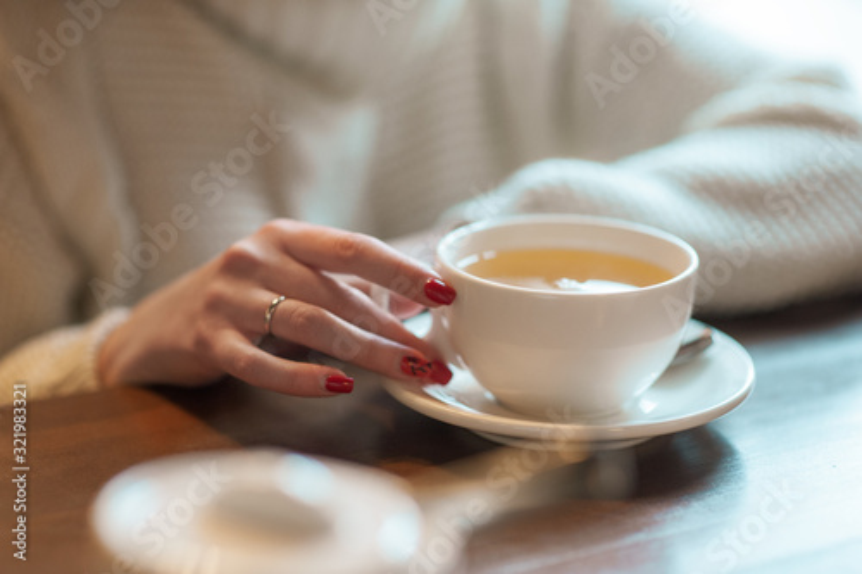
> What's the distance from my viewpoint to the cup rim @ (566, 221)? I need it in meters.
0.591 meters
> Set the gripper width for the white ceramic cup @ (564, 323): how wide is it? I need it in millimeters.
98 millimeters
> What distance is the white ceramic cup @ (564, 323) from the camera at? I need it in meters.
0.516 meters
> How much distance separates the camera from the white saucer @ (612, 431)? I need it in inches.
20.4 inches
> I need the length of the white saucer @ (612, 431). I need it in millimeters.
141 millimeters
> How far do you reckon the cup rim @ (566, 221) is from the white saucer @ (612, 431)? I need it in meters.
0.112 meters
